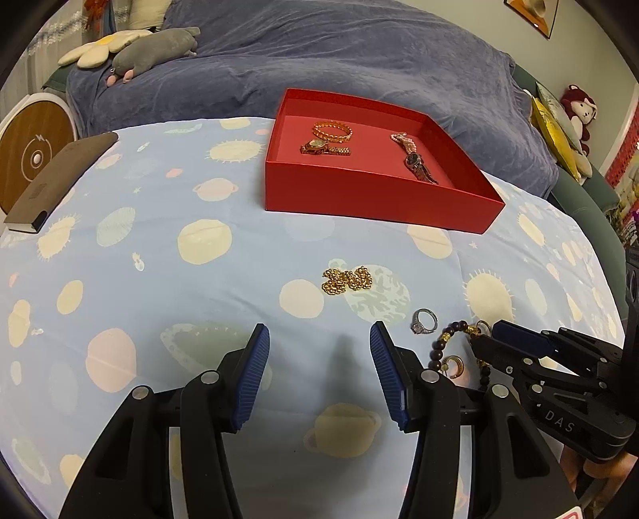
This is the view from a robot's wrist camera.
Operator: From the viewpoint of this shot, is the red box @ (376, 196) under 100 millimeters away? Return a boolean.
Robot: False
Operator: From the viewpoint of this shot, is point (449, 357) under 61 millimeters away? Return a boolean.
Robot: False
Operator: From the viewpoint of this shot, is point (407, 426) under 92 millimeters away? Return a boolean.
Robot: True
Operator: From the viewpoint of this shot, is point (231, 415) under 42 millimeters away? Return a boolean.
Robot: False
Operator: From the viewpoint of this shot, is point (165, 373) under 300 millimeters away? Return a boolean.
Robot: True
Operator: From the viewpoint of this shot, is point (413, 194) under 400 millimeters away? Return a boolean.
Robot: True
